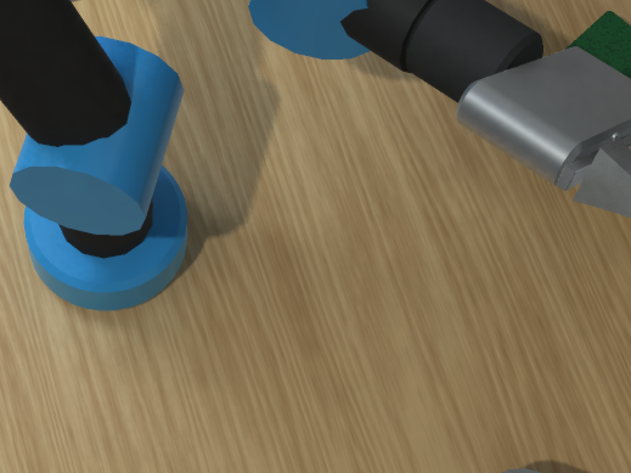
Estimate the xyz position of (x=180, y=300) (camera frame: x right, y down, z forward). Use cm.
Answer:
(-7.8, 3.7, 88.0)

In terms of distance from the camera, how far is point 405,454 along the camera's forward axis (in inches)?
33.59

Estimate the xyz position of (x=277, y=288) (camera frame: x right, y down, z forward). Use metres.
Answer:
(-0.022, 0.031, 0.889)

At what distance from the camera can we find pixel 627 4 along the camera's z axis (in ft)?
3.262

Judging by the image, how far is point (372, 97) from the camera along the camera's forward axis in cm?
94.8

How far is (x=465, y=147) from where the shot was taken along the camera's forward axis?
3.081ft

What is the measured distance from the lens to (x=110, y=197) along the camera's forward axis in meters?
0.748

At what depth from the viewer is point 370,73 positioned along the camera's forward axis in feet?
3.136

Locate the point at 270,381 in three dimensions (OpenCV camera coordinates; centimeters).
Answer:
(-2.6, 8.2, 86.4)

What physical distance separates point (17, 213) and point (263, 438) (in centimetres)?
19.9

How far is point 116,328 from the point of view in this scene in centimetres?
87.0

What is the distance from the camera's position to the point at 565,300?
0.901 m

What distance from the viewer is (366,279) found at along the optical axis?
0.896 m
